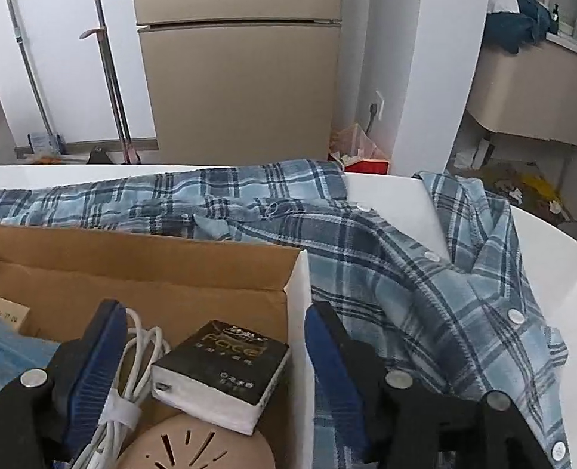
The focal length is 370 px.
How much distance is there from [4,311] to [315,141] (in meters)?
0.990

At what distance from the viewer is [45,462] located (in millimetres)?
46

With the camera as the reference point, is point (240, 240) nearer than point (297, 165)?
Yes

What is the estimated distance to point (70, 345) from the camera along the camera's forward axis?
8.0 centimetres

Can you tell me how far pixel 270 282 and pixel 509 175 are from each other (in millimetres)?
1937

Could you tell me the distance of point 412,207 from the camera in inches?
12.33

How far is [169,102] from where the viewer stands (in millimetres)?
933

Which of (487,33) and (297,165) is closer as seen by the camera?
(297,165)

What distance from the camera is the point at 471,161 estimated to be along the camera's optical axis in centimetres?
169.8

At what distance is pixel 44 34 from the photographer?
1.104 metres

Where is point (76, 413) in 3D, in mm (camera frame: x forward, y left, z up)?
(64, 44, -41)

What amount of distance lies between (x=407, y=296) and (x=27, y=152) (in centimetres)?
194.8

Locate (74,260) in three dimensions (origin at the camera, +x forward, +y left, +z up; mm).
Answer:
(214, 140, -19)

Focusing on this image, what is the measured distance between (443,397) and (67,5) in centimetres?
161.1

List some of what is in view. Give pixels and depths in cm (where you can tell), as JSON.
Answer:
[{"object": "dark pack", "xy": [223, 372], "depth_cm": 14.7}, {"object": "white cable", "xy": [110, 435]}]

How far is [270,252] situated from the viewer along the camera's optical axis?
0.210 m

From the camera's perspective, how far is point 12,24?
40.12 inches

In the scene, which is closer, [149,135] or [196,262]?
[196,262]
